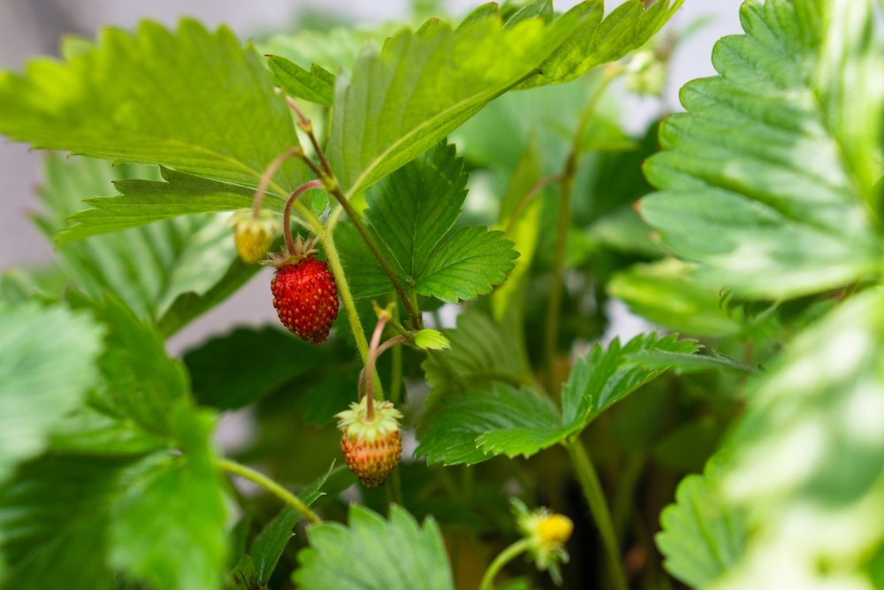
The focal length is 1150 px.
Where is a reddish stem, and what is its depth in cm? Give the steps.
Location: (289, 212)
Opposite edges: (285, 249), (309, 180)
Span in the image = √((309 - 285)² + (249 - 180)²) = 73 px
True span ≈ 1.2 cm
Distance = focal length · true span / span in the image = 1150 · 1.2 / 73 = 18.9 cm
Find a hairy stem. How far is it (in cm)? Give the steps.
Location: (567, 224)
Opposite edges: (551, 391), (606, 72)
Span in the image = √((606 - 551)² + (391 - 72)²) = 324 px
True span ≈ 7.9 cm
Distance = focal length · true span / span in the image = 1150 · 7.9 / 324 = 28.0 cm
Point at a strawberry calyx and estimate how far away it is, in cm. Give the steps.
Location: (367, 424)
Opposite edges: (338, 423), (401, 417)
Span in the image = √((401 - 338)² + (423 - 417)²) = 63 px
True span ≈ 1.1 cm
Distance = focal length · true span / span in the image = 1150 · 1.1 / 63 = 20.1 cm
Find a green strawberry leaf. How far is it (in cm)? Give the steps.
Location: (537, 413)
Opposite edges: (417, 453), (696, 344)
Span in the image = √((696 - 417)² + (453 - 344)²) = 300 px
True span ≈ 5.6 cm
Distance = focal length · true span / span in the image = 1150 · 5.6 / 300 = 21.5 cm
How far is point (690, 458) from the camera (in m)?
0.276
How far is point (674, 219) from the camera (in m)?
0.178
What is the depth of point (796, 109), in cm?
17.8
